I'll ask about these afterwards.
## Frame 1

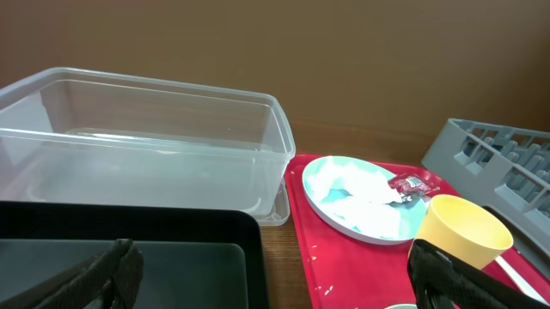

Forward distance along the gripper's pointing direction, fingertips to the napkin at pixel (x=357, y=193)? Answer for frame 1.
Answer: 27.0 cm
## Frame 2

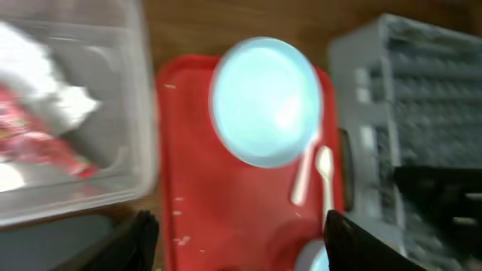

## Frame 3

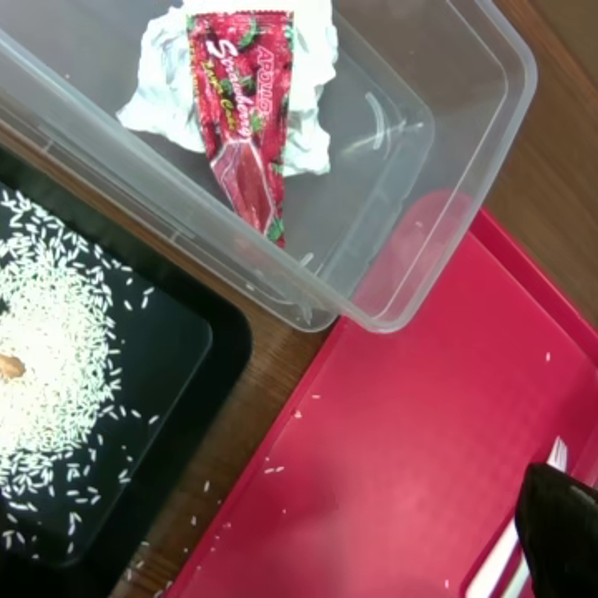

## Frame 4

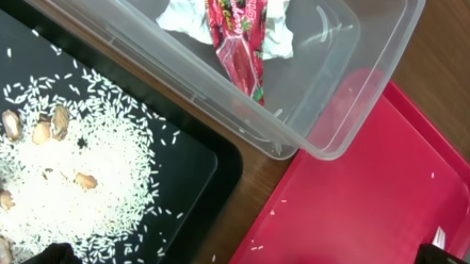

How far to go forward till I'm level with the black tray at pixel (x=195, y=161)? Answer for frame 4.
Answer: 21.1 cm
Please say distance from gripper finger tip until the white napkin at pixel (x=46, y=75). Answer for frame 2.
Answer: 25.8 cm
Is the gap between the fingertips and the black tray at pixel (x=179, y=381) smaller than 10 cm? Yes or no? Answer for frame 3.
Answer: No
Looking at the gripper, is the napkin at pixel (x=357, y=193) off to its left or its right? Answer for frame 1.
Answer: Right
